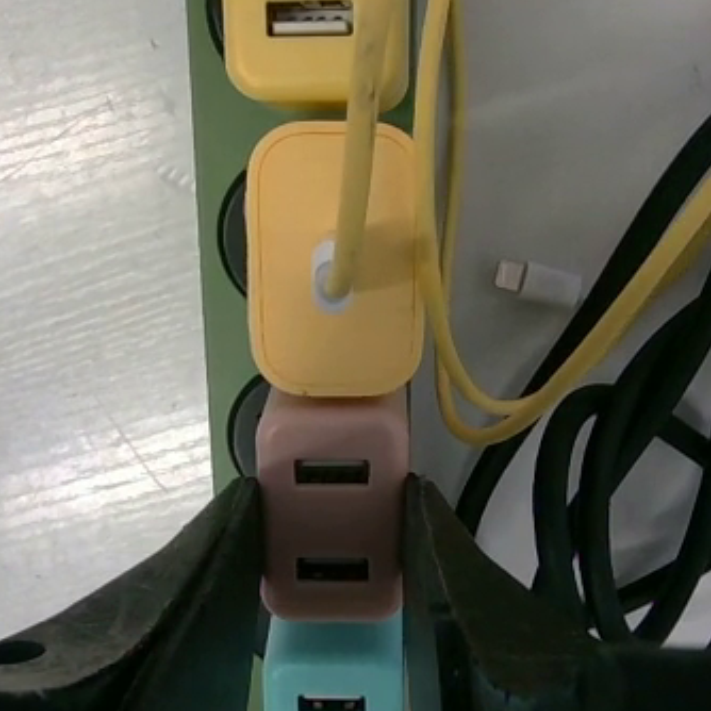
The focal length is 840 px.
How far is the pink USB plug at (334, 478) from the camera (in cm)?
15.0
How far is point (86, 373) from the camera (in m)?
0.209
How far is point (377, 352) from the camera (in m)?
0.133
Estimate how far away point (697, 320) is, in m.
0.185
